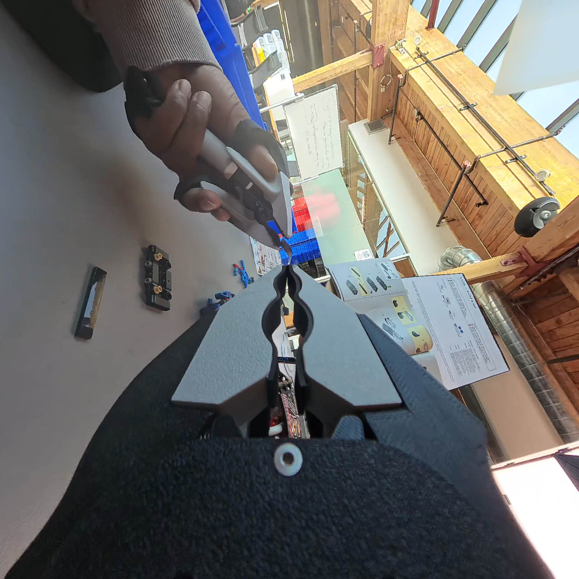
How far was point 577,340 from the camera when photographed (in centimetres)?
282.5

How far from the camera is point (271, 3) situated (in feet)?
15.46

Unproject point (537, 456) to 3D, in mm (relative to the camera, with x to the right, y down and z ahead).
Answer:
(372, 250, 364)

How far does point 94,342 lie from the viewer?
149mm

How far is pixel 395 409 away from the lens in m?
0.06

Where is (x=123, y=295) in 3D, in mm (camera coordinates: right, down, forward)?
(-123, 4, 180)

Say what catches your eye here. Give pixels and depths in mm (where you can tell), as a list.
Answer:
- black bar [90,302]: 150 mm
- printed sheet [454,329]: 631 mm
- thin dark strip [286,250]
- open instruction booklet [376,300]: 586 mm

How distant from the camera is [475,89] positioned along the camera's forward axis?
3.69 metres

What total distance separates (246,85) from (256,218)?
1.880ft

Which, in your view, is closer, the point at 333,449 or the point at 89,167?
the point at 333,449

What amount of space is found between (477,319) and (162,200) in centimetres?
79.5

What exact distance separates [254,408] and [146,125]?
0.22m

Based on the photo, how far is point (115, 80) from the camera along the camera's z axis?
22.7 cm

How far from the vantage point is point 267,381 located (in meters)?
0.07

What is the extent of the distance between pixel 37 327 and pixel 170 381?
4.24 inches

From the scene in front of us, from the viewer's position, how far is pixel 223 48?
51.3 cm

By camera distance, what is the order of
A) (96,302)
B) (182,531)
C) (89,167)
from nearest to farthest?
1. (182,531)
2. (96,302)
3. (89,167)

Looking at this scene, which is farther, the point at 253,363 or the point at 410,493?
the point at 253,363
